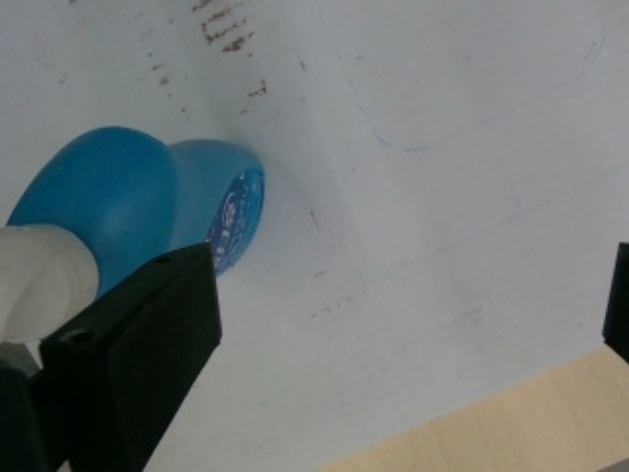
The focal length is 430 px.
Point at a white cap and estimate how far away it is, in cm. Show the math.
Pixel: (28, 270)
Opposite edges: (27, 227), (27, 339)
Size in the image = 339 - 227 = 112 px
True size ~ 3.2 cm
Depth = focal length * true size / size in the image = 430 * 3.2 / 112 = 12.3 cm
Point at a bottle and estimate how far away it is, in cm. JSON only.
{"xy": [132, 197], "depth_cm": 14.5}
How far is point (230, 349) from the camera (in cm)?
32.3
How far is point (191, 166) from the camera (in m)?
0.192
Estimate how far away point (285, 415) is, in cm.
33.2
